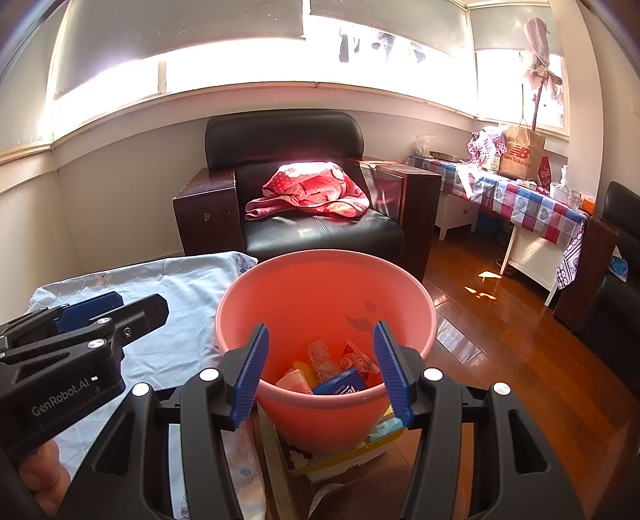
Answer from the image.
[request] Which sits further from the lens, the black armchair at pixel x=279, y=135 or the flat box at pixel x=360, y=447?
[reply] The black armchair.
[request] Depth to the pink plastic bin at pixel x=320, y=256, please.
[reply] 13.2 inches.
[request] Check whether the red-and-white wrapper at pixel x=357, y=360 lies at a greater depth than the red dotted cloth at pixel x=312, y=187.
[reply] No.
